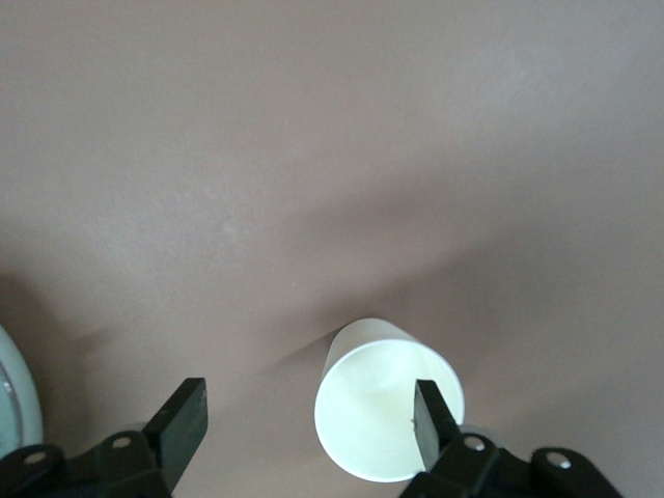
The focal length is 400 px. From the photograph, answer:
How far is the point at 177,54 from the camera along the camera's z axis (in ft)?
0.859

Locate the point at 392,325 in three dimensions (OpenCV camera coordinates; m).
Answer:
(0.038, 0.048, 0.269)

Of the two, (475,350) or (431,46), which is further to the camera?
(475,350)

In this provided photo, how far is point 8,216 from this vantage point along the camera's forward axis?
0.872 ft

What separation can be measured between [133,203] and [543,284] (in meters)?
0.291

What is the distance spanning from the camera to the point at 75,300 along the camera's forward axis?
273 mm

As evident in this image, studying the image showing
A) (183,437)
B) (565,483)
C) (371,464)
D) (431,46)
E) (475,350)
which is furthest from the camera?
(475,350)

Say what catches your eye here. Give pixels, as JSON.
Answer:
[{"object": "cup", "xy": [374, 416]}]

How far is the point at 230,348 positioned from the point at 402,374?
12.2cm

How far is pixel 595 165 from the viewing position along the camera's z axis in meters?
0.282

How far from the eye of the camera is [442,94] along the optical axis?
0.272 m

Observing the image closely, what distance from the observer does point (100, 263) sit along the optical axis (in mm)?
271

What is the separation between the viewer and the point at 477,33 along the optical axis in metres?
0.270

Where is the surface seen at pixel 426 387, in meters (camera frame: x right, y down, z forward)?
(0.033, 0.048, 0.143)

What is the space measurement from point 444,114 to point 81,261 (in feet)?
0.875

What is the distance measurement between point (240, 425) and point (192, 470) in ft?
0.158

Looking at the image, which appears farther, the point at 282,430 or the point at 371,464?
the point at 282,430

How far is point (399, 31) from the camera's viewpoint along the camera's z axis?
0.877ft
